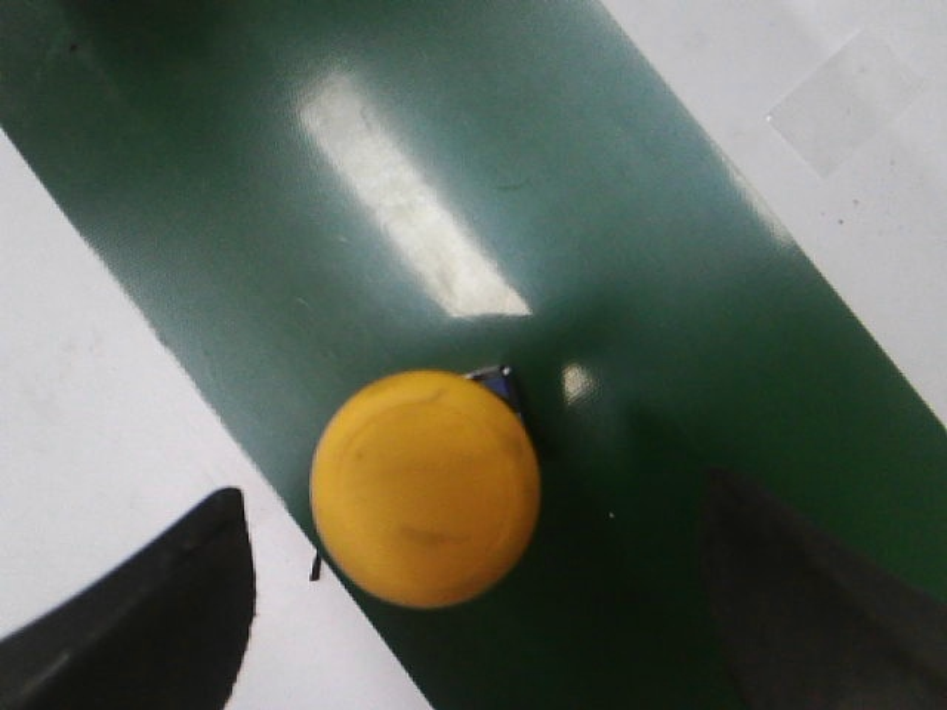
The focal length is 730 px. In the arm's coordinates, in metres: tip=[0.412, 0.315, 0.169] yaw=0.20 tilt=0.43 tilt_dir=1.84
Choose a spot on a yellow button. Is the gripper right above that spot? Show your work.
Yellow button: at (425, 481)
Going straight down, the gripper lands at: (487, 534)
Offset right in the picture ~ -0.010 m
Offset up in the picture ~ 0.009 m
Picture right, in the arm's axes = (cos(yaw), sin(yaw)) = (cos(0.20), sin(0.20)) = (0.980, 0.199)
Picture up, in the arm's axes = (-sin(yaw), cos(yaw)) = (-0.199, 0.980)
Move = offset right * picture right + offset up * picture up = -0.010 * (0.980, 0.199) + 0.009 * (-0.199, 0.980) = (-0.012, 0.007) m
Goal = tip + move = (0.412, 0.315) + (-0.012, 0.007) = (0.400, 0.322) m
Length of the move = sqrt((-0.012)**2 + 0.007**2) = 0.014 m
Lined up (within 0.02 m)? 0.014 < 0.02, so yes
